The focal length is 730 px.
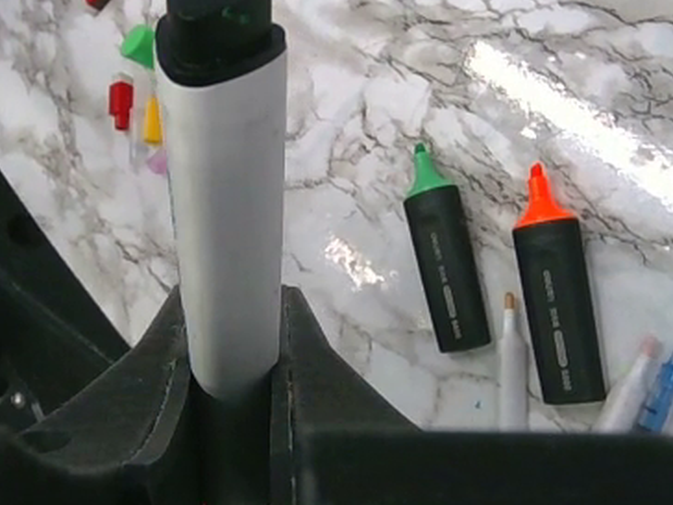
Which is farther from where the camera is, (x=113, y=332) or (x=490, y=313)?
(x=490, y=313)

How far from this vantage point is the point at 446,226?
33.3 centimetres

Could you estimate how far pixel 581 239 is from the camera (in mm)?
305

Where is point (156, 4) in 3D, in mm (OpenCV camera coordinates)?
(-130, -179, 505)

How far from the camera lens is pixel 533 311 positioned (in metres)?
0.306

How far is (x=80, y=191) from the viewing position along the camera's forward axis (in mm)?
520

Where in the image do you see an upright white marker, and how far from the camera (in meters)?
[226,193], 0.070 meters

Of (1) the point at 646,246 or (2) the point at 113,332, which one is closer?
(2) the point at 113,332

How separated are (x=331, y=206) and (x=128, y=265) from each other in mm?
164

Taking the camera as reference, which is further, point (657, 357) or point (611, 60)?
point (611, 60)

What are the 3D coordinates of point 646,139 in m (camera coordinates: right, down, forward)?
(0.126, -0.046, 0.304)

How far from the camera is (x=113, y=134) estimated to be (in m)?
0.508

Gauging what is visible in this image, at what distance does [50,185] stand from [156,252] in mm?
143

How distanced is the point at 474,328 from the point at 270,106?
0.268m

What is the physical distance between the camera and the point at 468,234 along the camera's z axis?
33.5cm

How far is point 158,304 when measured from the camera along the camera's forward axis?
17.85 inches

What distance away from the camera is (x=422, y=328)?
348 mm

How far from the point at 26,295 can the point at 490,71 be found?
253mm
